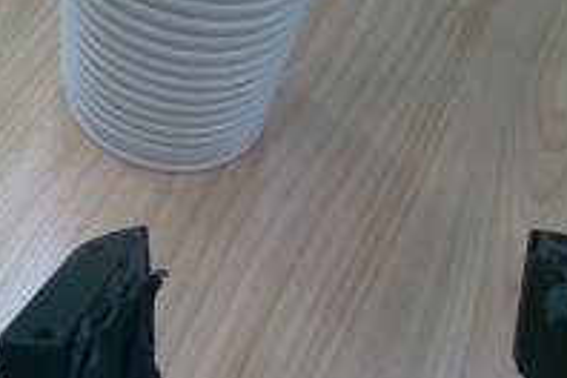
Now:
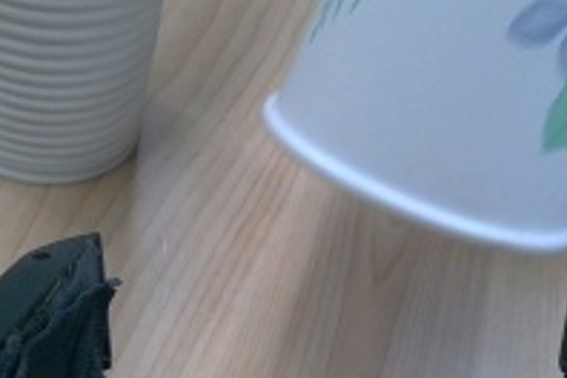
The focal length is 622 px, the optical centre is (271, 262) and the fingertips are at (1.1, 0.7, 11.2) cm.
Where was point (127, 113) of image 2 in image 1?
[256, 105]
